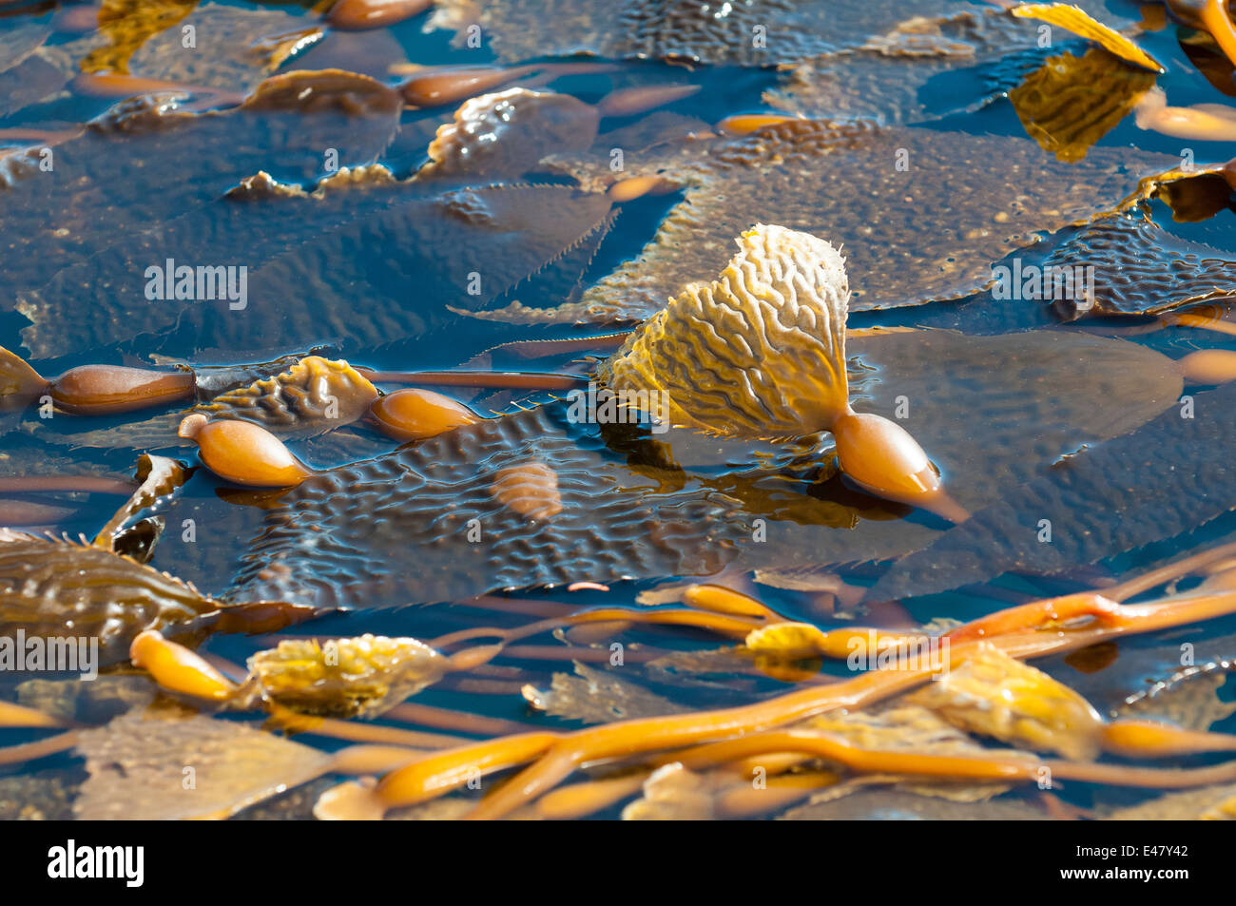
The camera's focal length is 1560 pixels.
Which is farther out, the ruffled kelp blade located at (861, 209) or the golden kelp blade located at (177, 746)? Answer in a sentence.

That's the ruffled kelp blade.

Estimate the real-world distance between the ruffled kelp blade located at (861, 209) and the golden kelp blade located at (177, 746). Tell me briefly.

Best guess: 42.7 cm.

